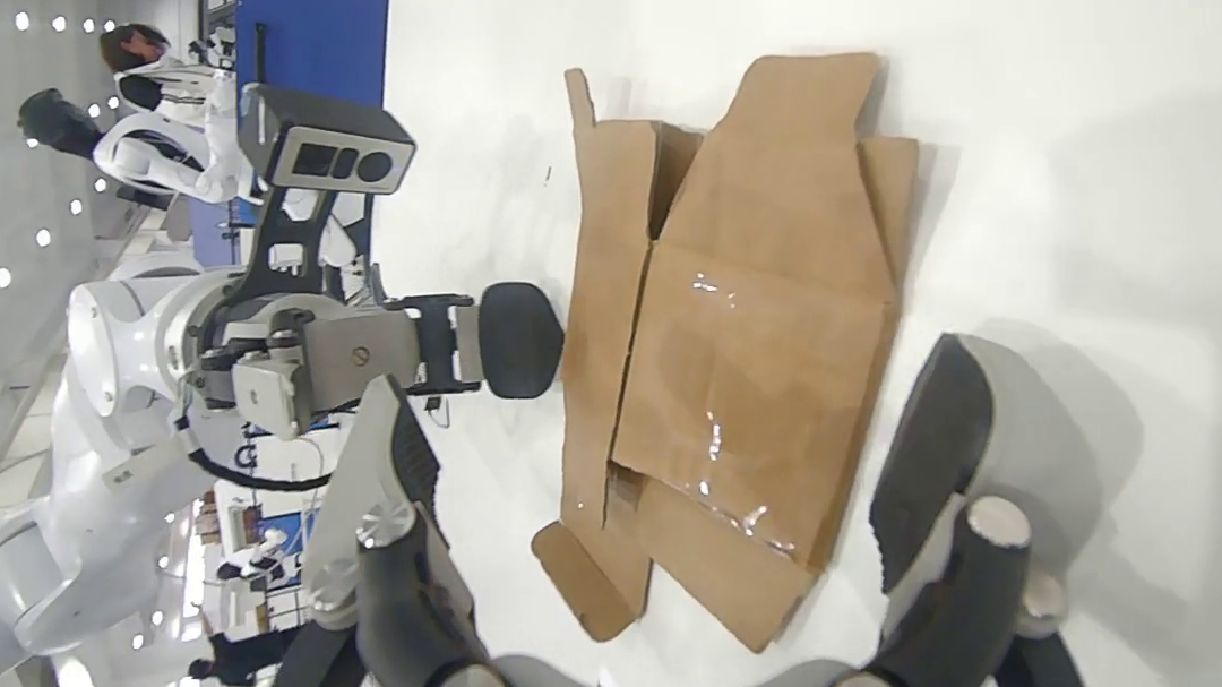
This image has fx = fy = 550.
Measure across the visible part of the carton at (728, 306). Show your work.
Actual size ≈ 16.1 cm
Endpoints: (708, 608), (744, 77)
Size in pixels = √((744 − 708)² + (608 − 77)²) = 532 px
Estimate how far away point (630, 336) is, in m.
0.183
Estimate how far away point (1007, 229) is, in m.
0.112
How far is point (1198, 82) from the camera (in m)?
0.087
